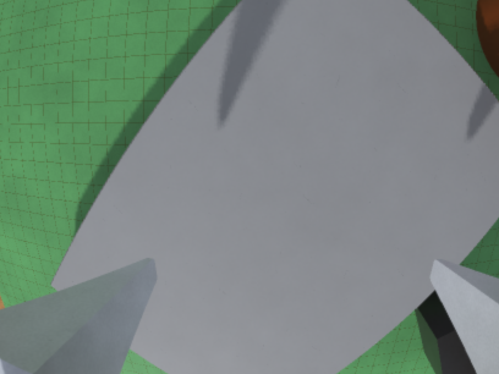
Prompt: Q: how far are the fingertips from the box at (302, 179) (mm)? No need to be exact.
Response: About 41 millimetres.

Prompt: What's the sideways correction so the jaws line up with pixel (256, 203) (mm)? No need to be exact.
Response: 16 millimetres to the left.

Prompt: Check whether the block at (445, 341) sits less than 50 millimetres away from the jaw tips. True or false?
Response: False.

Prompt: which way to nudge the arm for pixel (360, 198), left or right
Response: Right.

